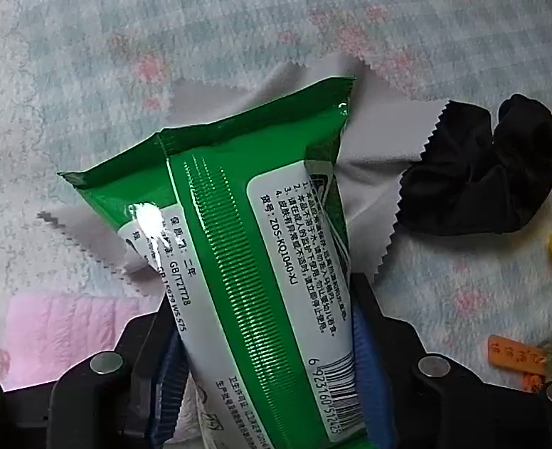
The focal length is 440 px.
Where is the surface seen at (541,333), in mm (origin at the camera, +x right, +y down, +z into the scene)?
(123, 54, 174)

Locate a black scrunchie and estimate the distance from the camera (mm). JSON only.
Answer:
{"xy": [486, 171], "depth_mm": 154}

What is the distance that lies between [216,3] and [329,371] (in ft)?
0.52

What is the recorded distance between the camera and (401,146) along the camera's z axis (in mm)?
164

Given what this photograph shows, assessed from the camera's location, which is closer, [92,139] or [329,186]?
[329,186]

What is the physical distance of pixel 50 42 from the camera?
16.7 cm

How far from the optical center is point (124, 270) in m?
0.16

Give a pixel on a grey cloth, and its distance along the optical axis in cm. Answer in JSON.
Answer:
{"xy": [379, 157], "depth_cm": 16.7}

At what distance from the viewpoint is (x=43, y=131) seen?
6.44 inches

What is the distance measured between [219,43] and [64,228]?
100 mm

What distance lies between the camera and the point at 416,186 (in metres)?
0.16

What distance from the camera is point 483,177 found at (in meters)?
0.15

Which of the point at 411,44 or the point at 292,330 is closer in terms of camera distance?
the point at 292,330

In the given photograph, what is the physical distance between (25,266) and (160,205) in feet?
0.34

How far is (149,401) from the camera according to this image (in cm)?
7.3

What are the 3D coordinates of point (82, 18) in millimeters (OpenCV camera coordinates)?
(-88, -91, 169)

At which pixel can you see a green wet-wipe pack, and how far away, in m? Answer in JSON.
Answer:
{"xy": [251, 264], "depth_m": 0.092}

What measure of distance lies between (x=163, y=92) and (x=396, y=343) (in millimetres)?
135

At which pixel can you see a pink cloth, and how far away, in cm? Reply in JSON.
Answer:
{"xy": [52, 335], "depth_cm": 12.3}

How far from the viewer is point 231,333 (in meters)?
0.09

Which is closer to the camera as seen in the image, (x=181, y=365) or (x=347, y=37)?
(x=181, y=365)
